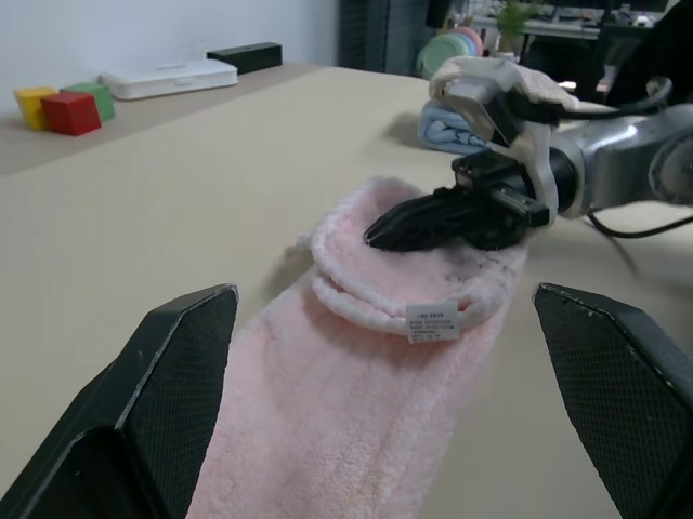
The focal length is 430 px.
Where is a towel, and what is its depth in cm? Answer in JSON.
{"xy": [338, 411], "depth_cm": 19.1}
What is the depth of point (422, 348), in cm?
22.1
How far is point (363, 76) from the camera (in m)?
0.83
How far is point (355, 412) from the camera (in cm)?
19.1
